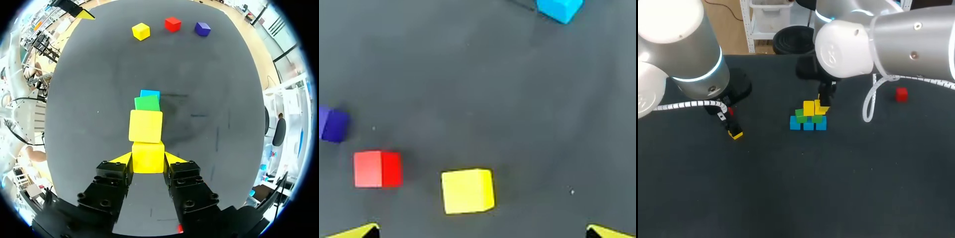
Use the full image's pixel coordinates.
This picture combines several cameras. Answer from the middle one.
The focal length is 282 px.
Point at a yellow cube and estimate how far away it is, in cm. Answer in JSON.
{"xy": [468, 191], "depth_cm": 19.3}
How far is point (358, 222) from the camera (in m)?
0.25
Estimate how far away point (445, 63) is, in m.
0.25
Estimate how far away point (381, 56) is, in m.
0.27
